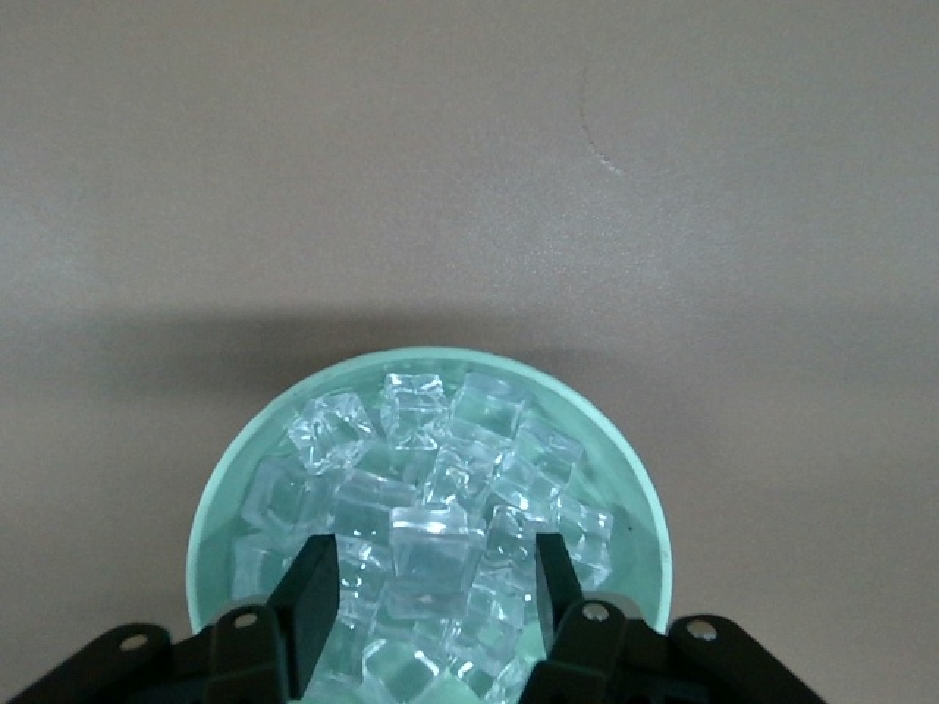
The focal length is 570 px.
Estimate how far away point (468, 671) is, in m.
0.177
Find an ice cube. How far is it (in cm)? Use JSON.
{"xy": [330, 433], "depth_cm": 16.9}
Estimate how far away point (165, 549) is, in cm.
20.5
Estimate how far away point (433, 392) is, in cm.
17.0
